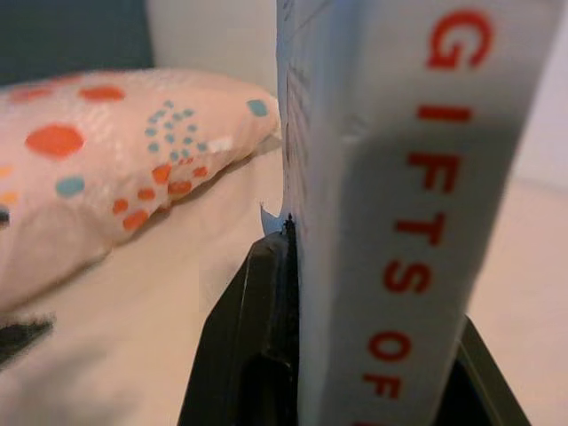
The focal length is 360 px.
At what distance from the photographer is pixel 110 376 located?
383 millimetres

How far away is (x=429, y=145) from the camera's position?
0.156 feet

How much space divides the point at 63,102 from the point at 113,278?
0.256 meters

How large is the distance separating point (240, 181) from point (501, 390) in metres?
0.633

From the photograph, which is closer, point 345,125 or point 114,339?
point 345,125

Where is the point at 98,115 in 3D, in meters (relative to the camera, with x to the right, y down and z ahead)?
(-0.256, -0.133, 0.501)

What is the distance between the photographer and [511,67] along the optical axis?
43 millimetres

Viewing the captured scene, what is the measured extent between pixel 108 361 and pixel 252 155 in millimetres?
471

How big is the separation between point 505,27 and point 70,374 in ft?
1.525

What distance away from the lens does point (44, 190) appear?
1.388 ft

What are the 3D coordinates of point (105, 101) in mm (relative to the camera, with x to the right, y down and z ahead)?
(-257, -159, 524)

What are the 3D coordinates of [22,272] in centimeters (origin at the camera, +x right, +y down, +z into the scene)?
(-29.3, 7.0, 40.9)

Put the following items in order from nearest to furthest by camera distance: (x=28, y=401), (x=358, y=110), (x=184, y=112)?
(x=358, y=110) < (x=28, y=401) < (x=184, y=112)

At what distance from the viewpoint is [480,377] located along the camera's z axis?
0.063 metres

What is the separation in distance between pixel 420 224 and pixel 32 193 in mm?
476

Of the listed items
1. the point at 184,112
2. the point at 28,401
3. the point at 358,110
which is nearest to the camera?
the point at 358,110

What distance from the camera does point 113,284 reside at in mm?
480

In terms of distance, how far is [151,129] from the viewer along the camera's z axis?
527 millimetres

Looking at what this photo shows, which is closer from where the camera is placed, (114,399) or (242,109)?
(114,399)

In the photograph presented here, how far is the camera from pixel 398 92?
46mm

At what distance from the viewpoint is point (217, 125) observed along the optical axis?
0.608 meters

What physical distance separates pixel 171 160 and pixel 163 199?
6.0 cm
